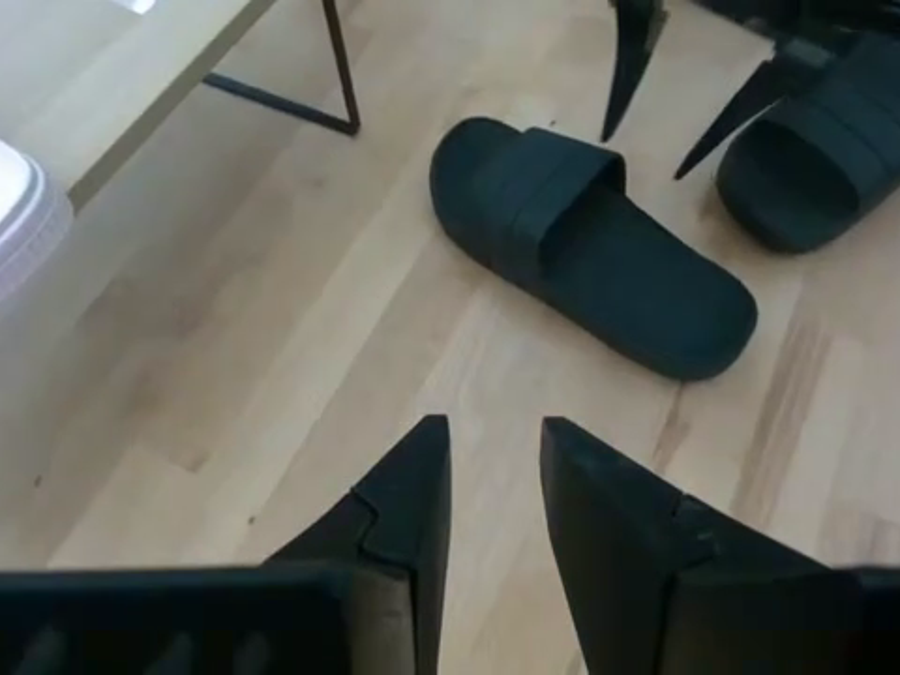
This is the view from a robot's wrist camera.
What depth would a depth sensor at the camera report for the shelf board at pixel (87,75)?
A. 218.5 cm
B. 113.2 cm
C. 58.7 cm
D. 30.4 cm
D. 30.4 cm
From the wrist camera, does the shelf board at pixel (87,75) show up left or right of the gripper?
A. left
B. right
A. left
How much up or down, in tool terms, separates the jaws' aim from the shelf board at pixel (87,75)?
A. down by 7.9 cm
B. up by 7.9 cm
B. up by 7.9 cm
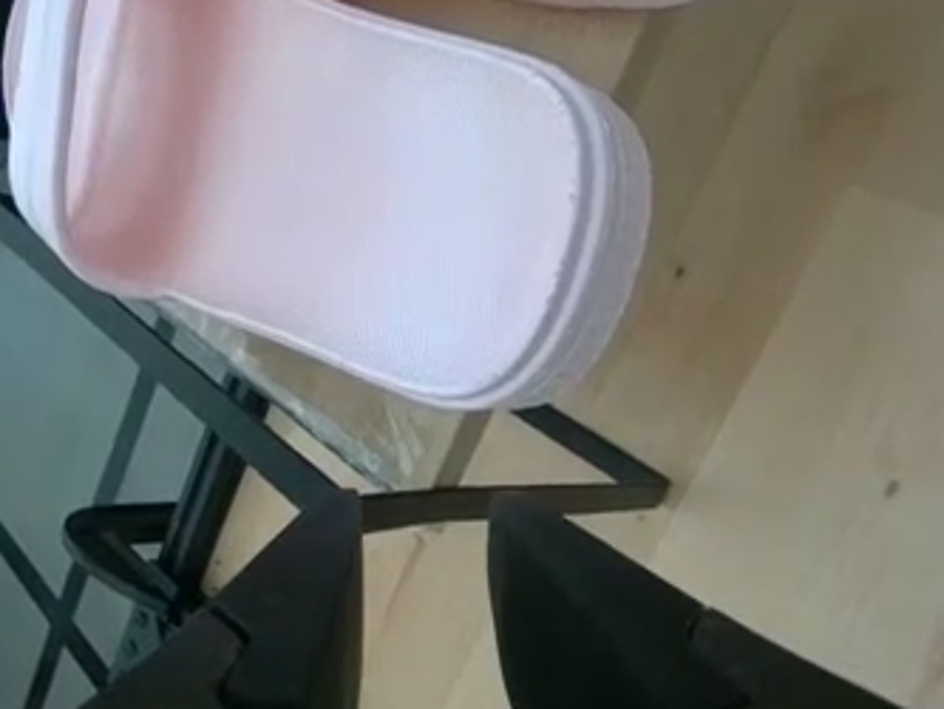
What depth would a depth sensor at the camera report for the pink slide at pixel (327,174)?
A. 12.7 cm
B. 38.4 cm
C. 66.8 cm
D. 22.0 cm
D. 22.0 cm
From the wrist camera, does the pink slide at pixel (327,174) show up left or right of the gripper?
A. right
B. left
B. left
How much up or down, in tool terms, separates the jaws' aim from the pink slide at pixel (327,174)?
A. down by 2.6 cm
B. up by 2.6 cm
B. up by 2.6 cm
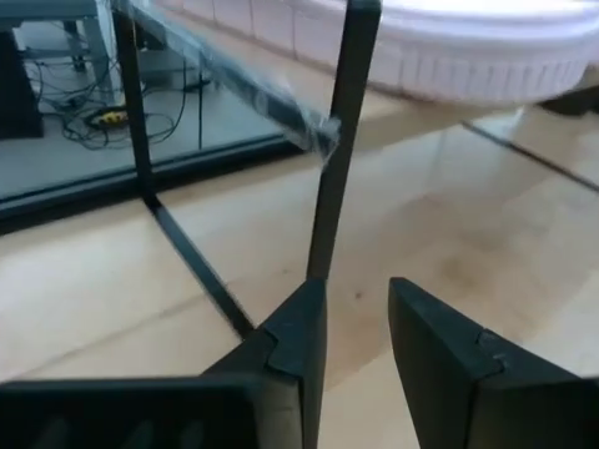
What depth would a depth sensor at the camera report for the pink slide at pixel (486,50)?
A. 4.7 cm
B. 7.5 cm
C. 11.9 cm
C. 11.9 cm
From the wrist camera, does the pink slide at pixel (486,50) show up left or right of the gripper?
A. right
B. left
A. right
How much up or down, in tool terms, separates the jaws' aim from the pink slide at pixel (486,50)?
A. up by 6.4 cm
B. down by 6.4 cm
A. up by 6.4 cm
